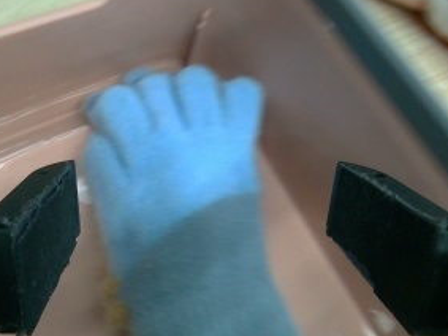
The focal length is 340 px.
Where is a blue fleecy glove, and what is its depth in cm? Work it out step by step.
Pixel: (173, 170)
Edges: (104, 226), (259, 203)
Size in the image = √((259 - 104)² + (226 - 203)²) = 157 px
Real size ≈ 6.6 cm
Distance = focal length × real size / size in the image = 340 × 6.6 / 157 = 14.3 cm
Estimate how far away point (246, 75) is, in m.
0.167
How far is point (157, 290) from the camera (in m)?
0.127
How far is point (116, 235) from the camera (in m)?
0.140
